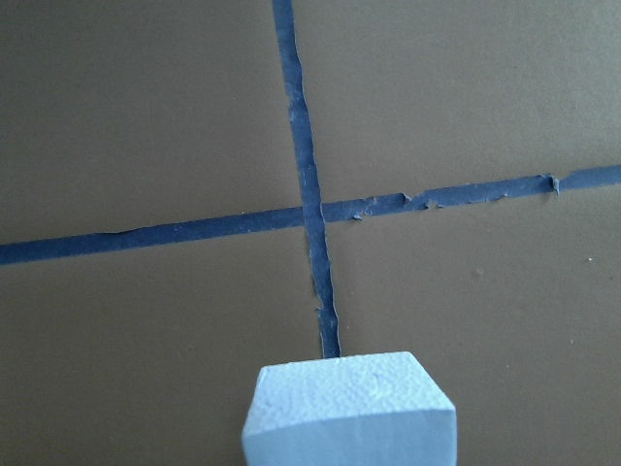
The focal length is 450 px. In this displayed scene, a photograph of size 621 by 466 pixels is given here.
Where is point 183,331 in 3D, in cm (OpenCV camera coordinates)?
(-6.3, 4.9, 22.2)

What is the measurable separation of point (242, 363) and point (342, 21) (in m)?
0.180

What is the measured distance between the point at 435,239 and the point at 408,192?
1.09 inches

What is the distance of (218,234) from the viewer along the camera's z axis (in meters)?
0.224

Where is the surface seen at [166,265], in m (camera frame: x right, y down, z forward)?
(-0.072, 0.017, 0.222)

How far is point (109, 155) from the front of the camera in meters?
0.223

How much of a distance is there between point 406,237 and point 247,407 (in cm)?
11.6

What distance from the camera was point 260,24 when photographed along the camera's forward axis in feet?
0.749

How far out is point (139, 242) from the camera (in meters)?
0.222

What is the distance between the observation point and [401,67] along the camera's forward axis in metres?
0.231

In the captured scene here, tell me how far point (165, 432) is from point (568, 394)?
20.5 centimetres

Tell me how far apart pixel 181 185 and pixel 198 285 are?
1.99 inches

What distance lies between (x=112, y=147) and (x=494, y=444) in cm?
24.4

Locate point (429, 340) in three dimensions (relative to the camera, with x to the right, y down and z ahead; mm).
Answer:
(60, 55, 228)

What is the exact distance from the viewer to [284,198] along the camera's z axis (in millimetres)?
226

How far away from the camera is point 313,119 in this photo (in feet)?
0.748

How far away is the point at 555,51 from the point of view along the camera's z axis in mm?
235

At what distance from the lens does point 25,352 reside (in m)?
0.218
